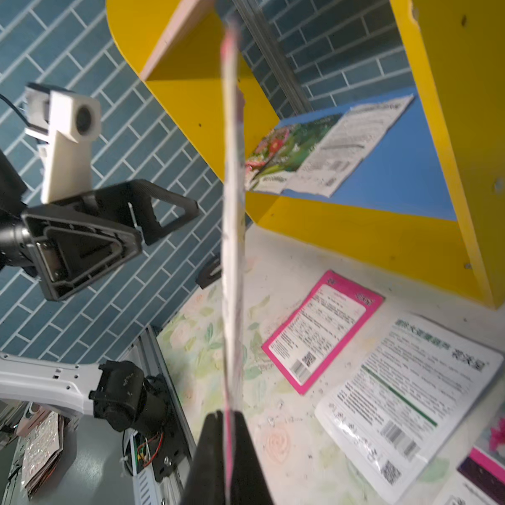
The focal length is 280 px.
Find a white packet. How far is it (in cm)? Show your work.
Position in the image: (392, 414)
Edges: (351, 461), (451, 332)
Span in the image = √((451 - 351)² + (461 - 332)²) = 163 px
Real span ≈ 17.6 cm
Depth = focal length × real span / span in the image = 280 × 17.6 / 163 = 30.2 cm
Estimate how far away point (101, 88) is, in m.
0.617
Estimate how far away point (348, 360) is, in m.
0.381
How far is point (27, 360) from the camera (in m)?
0.446
